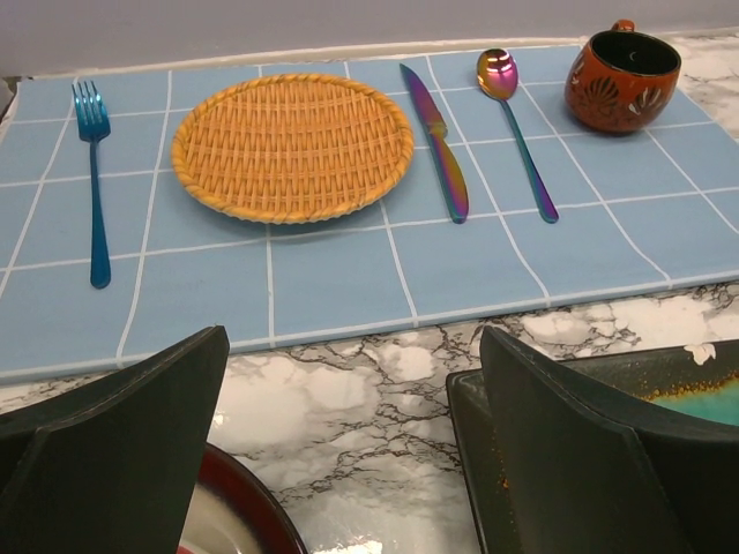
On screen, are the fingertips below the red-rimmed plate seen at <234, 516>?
no

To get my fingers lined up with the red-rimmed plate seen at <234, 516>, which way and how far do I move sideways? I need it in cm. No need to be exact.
5 cm left

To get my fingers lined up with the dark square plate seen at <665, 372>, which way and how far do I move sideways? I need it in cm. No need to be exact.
16 cm right

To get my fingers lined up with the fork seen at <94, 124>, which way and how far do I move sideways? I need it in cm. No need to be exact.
22 cm left

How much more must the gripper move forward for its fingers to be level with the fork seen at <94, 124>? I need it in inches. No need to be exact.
10 in

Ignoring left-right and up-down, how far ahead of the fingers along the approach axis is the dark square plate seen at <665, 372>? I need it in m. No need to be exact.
0.03 m

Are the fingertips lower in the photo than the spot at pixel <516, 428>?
no

